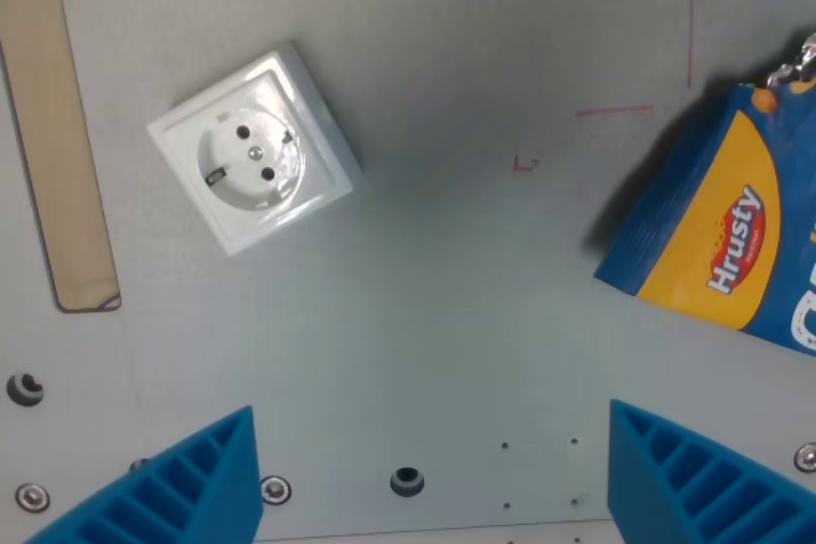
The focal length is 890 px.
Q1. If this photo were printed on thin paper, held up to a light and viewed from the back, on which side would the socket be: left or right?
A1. Right.

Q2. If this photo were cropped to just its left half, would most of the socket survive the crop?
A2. Yes.

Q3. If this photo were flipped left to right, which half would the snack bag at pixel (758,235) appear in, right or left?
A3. Left.

